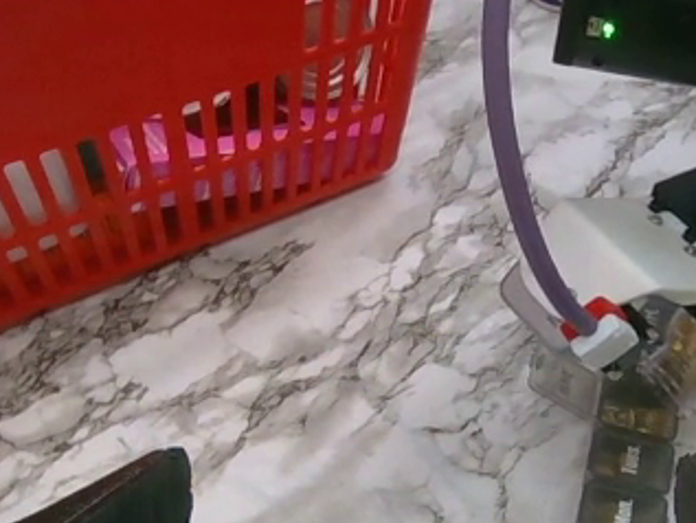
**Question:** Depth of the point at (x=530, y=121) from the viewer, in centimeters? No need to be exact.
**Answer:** 56 centimeters

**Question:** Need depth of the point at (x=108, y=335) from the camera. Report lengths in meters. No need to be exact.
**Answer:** 0.46 meters

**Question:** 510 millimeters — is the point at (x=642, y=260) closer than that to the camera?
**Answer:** yes

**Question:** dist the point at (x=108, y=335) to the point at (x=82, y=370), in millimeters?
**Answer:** 23 millimeters

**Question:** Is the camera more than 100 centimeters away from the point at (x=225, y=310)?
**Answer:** no

